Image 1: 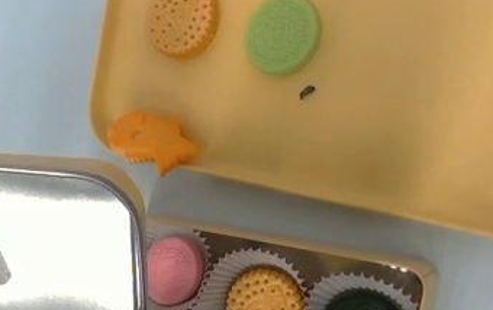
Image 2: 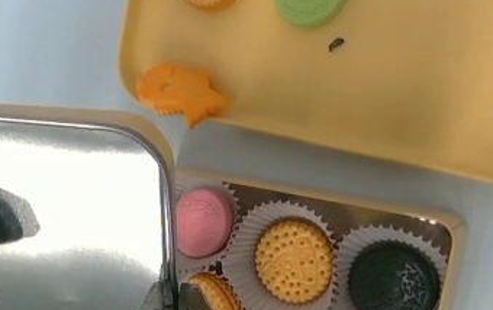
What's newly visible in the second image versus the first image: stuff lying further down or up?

Down.

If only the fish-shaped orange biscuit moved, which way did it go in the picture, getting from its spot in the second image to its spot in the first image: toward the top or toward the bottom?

Toward the bottom.

